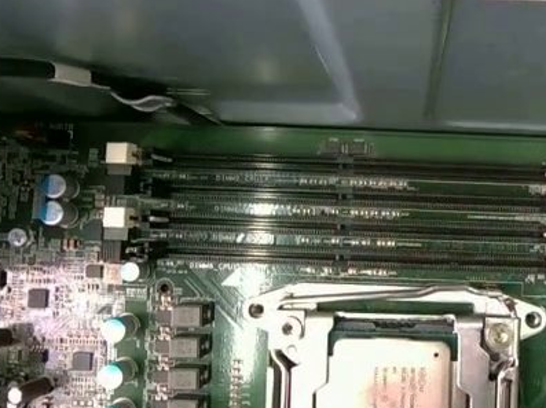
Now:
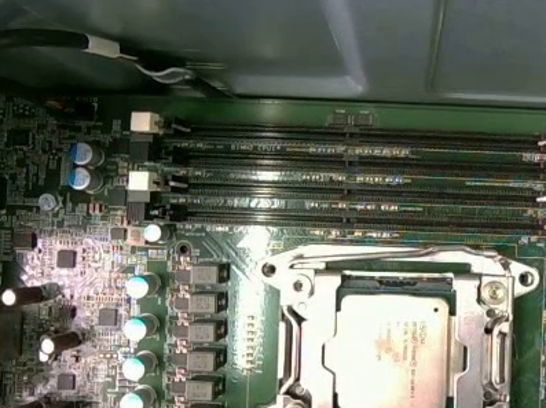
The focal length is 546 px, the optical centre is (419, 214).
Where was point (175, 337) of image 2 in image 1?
[155, 382]
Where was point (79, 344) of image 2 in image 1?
[50, 390]
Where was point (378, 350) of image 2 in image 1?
[374, 399]
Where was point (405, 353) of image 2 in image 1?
[402, 402]
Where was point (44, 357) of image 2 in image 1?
[12, 407]
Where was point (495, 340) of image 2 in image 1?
[500, 386]
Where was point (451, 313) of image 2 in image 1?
[453, 358]
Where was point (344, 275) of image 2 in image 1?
[337, 316]
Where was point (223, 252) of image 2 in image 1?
[207, 291]
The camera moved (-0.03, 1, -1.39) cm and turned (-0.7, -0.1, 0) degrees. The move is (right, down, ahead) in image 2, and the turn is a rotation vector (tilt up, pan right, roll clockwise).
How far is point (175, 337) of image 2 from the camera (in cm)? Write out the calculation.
Match in image 1: (155, 382)
Lens distortion: small
Without the rotation = (155, 382) rotated by (0.7, 0.1, 0) degrees = (157, 375)
Disparity in y = 375 - 337 = 38 px
Pixels from centre = 375 - 214 = 161 px
Depth = (focal length × move down - pixels from centre × move ahead) / disparity = (546 × 1 - 161 × (-1.39)) / 38 = (546 - (-223.79)) / 38 = 769.79 / 38 = 20.3 cm
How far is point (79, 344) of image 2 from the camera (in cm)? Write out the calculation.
Match in image 1: (50, 390)
Lens distortion: small
Without the rotation = (50, 390) rotated by (0.7, 0.1, 0) degrees = (53, 382)
Disparity in y = 382 - 344 = 38 px
Pixels from centre = 382 - 214 = 168 px
Depth = (focal length × move down - pixels from centre × move ahead) / disparity = (546 × 1 - 168 × (-1.39)) / 38 = (546 - (-233.52)) / 38 = 779.52 / 38 = 20.5 cm
